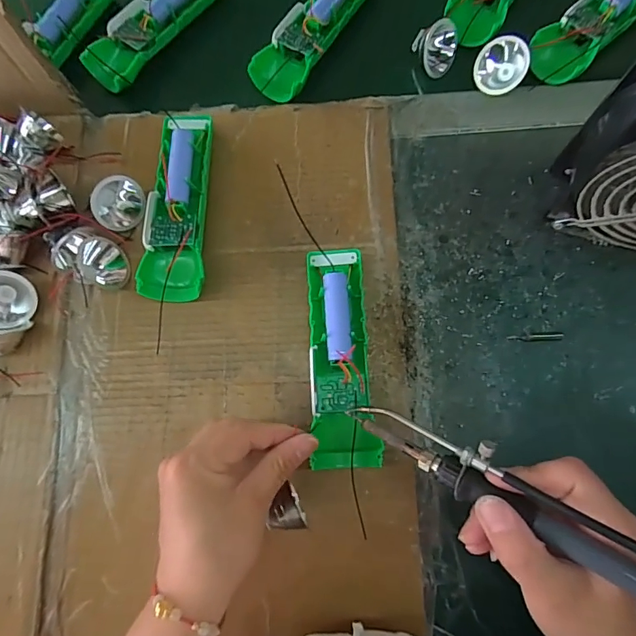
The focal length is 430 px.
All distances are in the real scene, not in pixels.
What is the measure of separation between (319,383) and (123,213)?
0.699 feet

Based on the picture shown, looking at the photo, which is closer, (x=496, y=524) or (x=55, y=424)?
(x=496, y=524)

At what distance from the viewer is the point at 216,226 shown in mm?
358

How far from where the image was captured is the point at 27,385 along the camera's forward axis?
0.329m

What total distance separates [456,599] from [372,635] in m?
0.082

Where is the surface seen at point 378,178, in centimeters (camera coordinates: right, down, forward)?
(4.9, -11.3, 35.3)

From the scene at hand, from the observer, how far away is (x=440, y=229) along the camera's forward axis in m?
0.349

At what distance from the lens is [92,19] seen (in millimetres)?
397

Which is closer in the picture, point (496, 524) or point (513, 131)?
point (496, 524)

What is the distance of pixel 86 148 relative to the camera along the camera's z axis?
0.369 metres

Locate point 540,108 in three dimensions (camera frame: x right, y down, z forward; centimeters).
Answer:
(17.9, -16.9, 34.9)

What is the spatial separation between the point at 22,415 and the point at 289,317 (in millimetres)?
214

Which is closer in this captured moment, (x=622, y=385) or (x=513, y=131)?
(x=622, y=385)

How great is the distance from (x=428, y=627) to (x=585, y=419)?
18.4 cm

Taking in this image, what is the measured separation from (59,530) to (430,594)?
26.4 centimetres

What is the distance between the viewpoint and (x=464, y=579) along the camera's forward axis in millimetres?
302

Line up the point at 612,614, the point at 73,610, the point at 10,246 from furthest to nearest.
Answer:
the point at 10,246, the point at 73,610, the point at 612,614

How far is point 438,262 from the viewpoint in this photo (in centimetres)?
34.5

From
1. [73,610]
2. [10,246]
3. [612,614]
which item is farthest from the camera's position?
[10,246]

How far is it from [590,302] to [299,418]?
23.7 centimetres

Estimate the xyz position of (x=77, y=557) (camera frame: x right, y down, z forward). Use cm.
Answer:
(-17.0, 17.0, 30.7)

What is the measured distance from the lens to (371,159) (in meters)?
0.355

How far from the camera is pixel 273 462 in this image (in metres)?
0.260
